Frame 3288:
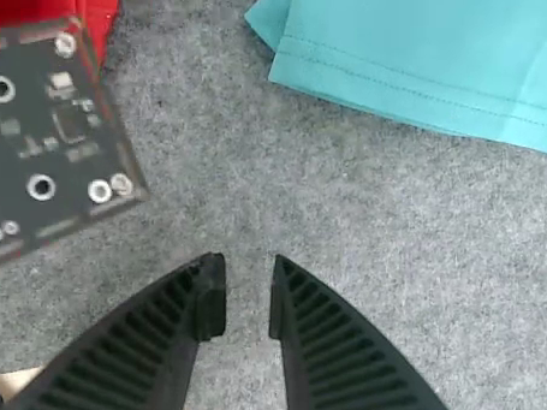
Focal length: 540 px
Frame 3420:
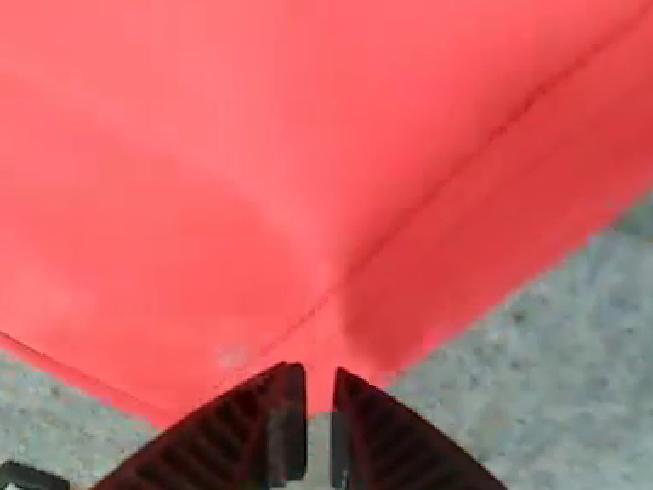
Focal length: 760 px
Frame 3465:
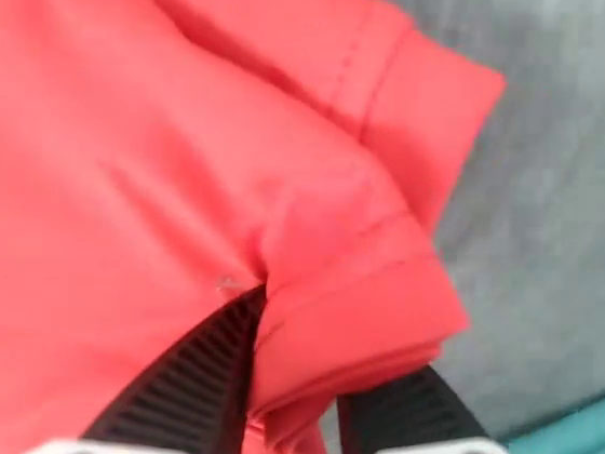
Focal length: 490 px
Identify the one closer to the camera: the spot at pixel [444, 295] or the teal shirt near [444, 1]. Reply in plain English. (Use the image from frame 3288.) Closer: the teal shirt near [444, 1]
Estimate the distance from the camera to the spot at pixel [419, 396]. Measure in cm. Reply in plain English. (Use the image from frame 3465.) I'd estimate 9.2cm.
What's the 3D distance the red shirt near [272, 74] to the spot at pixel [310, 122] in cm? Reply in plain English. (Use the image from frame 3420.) About 1.1cm.
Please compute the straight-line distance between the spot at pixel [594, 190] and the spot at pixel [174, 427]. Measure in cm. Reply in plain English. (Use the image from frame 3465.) Around 12.1cm.
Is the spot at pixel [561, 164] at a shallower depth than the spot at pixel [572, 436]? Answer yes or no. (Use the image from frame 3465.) Yes
